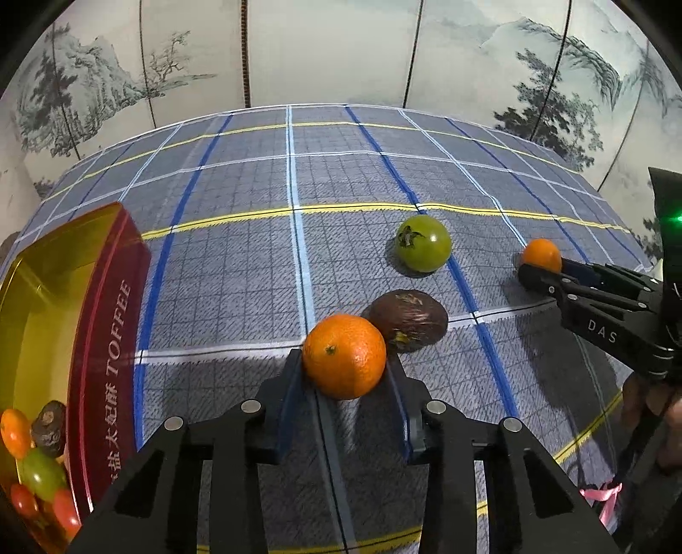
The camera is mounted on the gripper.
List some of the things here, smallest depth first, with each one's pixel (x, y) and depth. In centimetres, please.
- dark brown dried fruit: [411, 320], 11.9 cm
- green tomato: [423, 243], 14.8 cm

